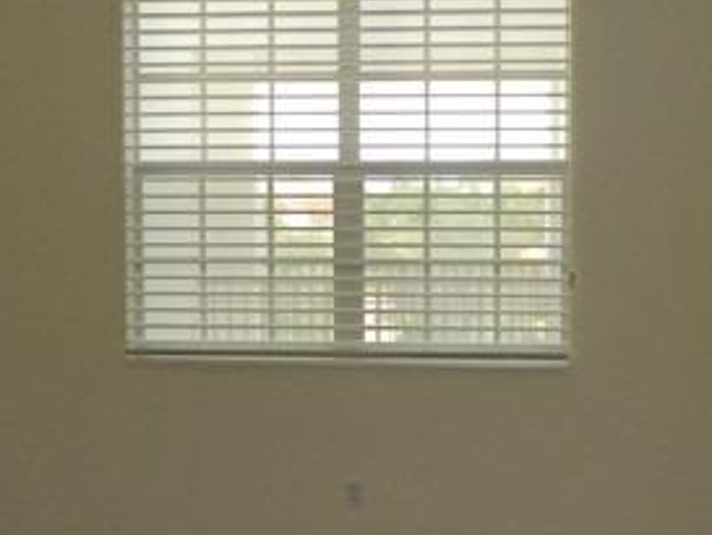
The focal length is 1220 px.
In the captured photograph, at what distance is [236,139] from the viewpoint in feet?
15.9

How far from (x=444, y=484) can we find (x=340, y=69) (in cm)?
168

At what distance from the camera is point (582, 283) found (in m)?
4.68

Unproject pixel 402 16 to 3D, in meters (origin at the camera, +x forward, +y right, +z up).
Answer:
(4.74, 0.18, 0.97)

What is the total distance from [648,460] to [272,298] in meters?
1.60

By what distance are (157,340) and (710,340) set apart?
2182mm

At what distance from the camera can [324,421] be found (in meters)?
4.83

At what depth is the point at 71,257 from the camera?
4916mm

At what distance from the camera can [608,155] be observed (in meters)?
4.64

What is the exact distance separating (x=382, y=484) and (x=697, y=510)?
1.24 m

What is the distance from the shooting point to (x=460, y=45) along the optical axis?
4.68m

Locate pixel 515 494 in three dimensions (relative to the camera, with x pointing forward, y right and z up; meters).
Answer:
(4.77, 0.63, -0.89)

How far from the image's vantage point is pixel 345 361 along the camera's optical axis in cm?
480

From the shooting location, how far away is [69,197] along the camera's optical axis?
4.91m

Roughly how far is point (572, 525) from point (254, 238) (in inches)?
66.6

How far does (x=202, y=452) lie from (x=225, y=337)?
18.5 inches

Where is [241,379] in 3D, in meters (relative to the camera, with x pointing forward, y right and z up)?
(4.86, -0.45, -0.45)

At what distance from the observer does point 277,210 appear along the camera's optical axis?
4.84 m
